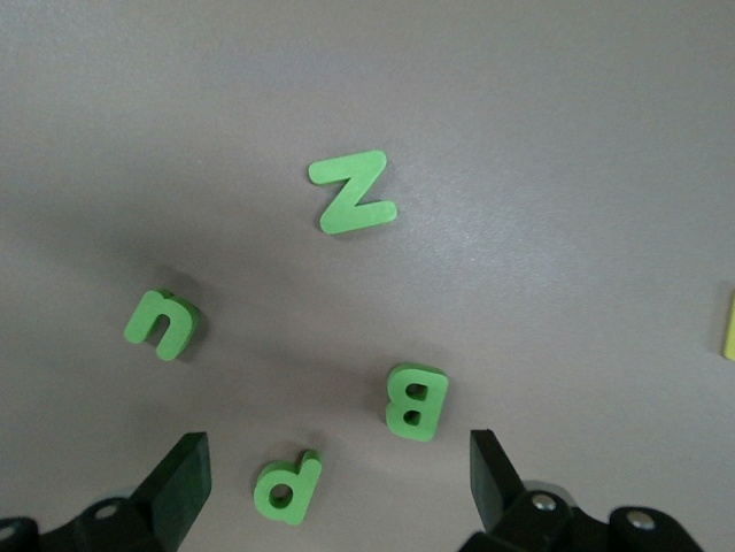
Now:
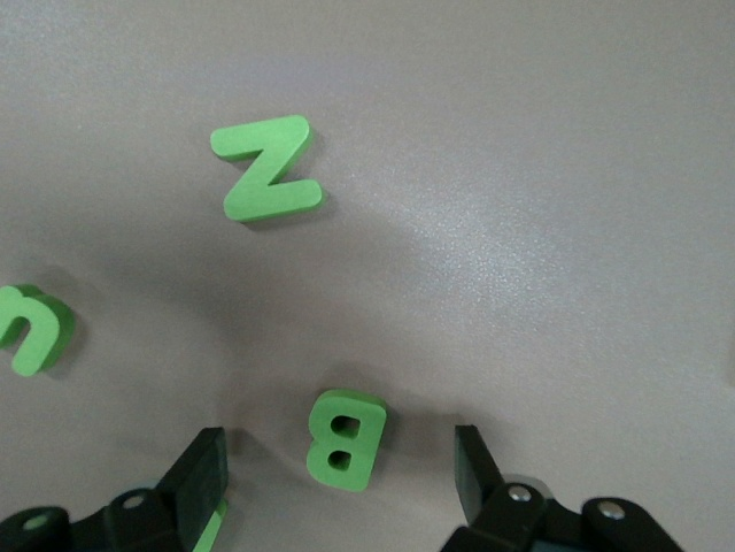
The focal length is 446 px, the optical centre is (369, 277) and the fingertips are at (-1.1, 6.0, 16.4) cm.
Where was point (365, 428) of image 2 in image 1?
[431, 392]
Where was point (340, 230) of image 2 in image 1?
[408, 238]
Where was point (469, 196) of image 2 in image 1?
[509, 208]
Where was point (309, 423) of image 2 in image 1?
[388, 390]
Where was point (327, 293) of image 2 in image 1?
[399, 287]
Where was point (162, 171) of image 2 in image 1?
[267, 195]
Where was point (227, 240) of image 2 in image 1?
[321, 248]
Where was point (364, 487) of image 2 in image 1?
[431, 437]
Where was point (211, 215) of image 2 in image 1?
[308, 229]
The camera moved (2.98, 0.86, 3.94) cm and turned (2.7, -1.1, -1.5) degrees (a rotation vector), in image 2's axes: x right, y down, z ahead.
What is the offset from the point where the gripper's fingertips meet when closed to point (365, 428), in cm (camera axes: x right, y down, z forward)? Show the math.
Same point in image 1: (431, 392)
Lens distortion: small
Without the rotation = (431, 392) rotated by (-2.7, 1.1, 1.5) degrees = (437, 417)
Disparity in x = 437 - 365 = 72 px
Pixels from centre = 437 - 369 = 68 px
Depth = (focal length * move right - pixels from centre * move ahead) / disparity = (446 * 2.98 - 68 * 3.94) / 72 = (1329.08 - 267.92) / 72 = 1061.16 / 72 = 14.7 cm
Right of the camera = (x - centre x) * depth / focal length = (365 - 369) * 14.7 / 446 = -0.1 cm
Down from the camera = (y - centre y) * depth / focal length = (428 - 277) * 14.7 / 446 = 5.0 cm
From the fingertips = (right, down, depth) - fingertips = (-0.1, 5.0, 14.7) - (-1.1, 6.0, 16.4) = (1.0, -1.0, -1.7) cm
Would the fingertips close on that exact spot? maybe
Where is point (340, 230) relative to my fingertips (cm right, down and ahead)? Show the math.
Same point in image 1: (408, 238)
Lens distortion: small
Without the rotation = (408, 238) rotated by (-2.7, 1.1, 1.5) degrees = (417, 260)
Disparity in x = 417 - 340 = 77 px
Pixels from centre = 417 - 369 = 48 px
Depth = (focal length * move right - pixels from centre * move ahead) / disparity = (446 * 2.98 - 48 * 3.94) / 77 = (1329.08 - 189.12) / 77 = 1139.96 / 77 = 14.8 cm
Right of the camera = (x - centre x) * depth / focal length = (340 - 369) * 14.8 / 446 = -1.0 cm
Down from the camera = (y - centre y) * depth / focal length = (230 - 277) * 14.8 / 446 = -1.6 cm
From the fingertips = (right, down, depth) - fingertips = (-1.0, -1.6, 14.8) - (-1.1, 6.0, 16.4) = (0.1, -7.6, -1.6) cm
Would the fingertips close on that exact spot? no
